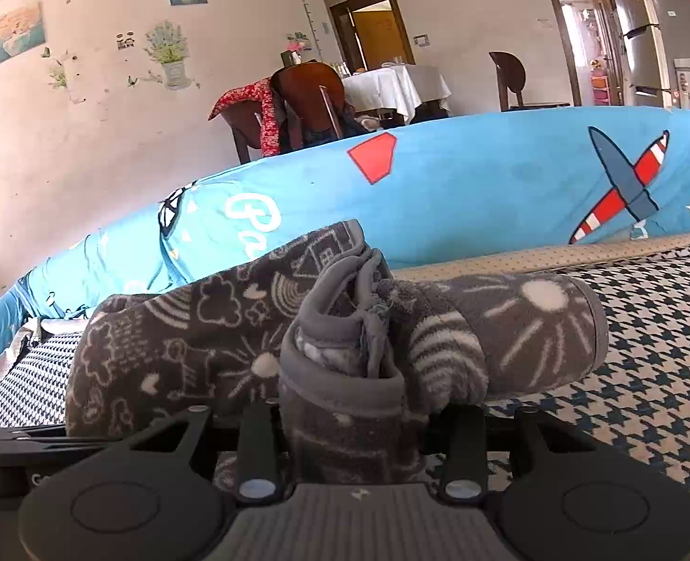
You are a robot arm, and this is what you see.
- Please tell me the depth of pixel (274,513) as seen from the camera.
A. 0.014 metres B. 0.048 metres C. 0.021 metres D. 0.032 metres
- B.
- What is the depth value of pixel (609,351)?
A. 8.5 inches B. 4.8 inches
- A.
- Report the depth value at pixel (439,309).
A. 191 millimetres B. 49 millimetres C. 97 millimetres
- C.
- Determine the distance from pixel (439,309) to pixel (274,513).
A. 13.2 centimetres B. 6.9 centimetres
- B.
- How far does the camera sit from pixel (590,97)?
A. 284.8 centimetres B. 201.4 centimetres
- A.
